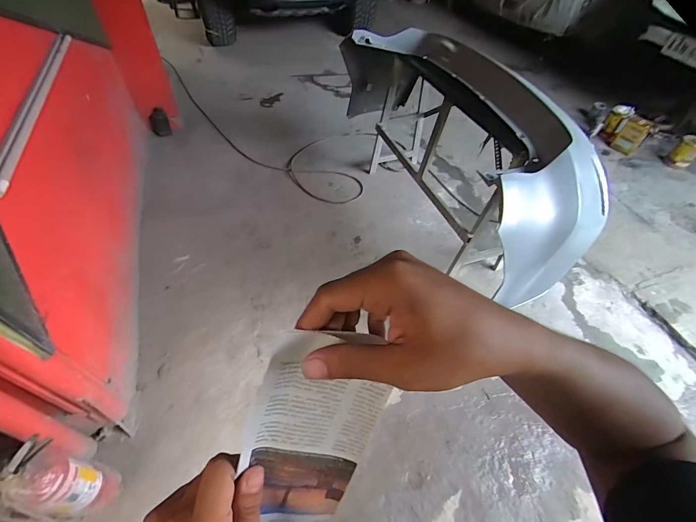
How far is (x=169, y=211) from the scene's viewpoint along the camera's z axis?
226.3cm

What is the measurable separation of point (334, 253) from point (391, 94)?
0.979m

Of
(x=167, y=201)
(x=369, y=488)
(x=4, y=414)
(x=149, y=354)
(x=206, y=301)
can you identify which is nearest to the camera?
(x=4, y=414)

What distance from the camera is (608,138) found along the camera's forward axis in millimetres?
1941

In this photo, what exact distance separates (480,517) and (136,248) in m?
2.090

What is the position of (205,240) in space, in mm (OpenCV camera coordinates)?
(-917, -134, 2209)

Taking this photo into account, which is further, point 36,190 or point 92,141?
point 92,141

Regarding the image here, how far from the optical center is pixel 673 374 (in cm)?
142.2

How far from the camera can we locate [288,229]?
232.3cm

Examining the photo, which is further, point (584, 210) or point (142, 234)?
point (142, 234)

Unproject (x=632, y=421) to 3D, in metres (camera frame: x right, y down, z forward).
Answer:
(0.228, 0.129, 0.275)

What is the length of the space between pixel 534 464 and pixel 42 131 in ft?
7.799

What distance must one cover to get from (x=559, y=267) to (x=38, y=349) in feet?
5.294

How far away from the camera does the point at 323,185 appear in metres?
2.432

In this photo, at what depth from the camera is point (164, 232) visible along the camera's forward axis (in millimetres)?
2149

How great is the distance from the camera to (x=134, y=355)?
1615mm

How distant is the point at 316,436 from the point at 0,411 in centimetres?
130.5

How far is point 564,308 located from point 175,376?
74.07 inches

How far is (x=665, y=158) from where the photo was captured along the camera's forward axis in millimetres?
1593

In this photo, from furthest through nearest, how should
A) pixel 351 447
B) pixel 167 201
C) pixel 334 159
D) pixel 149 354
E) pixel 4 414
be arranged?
pixel 334 159, pixel 167 201, pixel 149 354, pixel 4 414, pixel 351 447

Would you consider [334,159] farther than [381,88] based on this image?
Yes

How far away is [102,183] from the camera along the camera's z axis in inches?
68.71

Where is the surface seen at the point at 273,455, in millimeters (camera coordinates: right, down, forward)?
(-57, 148, 262)
